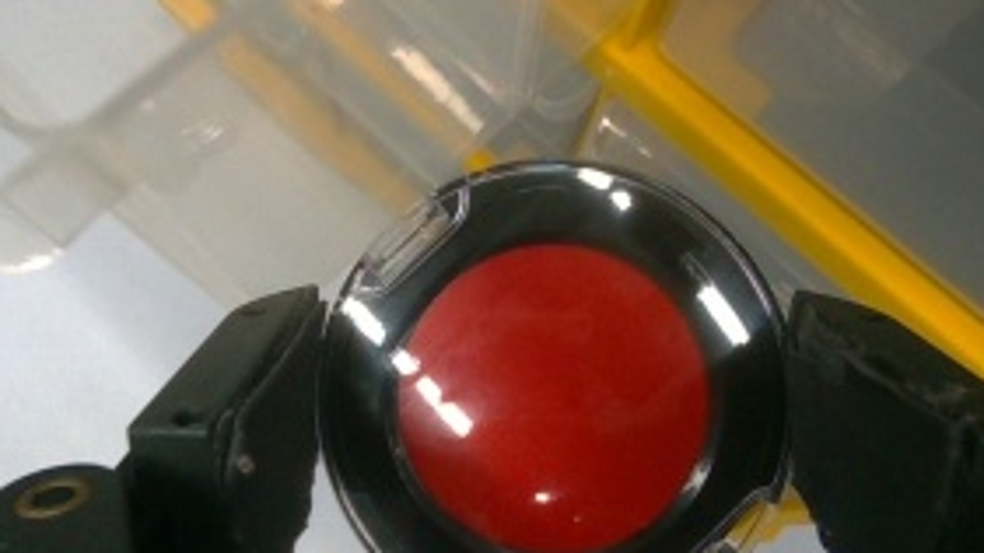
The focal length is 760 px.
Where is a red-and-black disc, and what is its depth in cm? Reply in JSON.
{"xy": [551, 407], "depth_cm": 8.7}
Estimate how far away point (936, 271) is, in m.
0.146
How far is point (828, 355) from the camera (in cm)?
8.5
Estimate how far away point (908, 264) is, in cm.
14.9
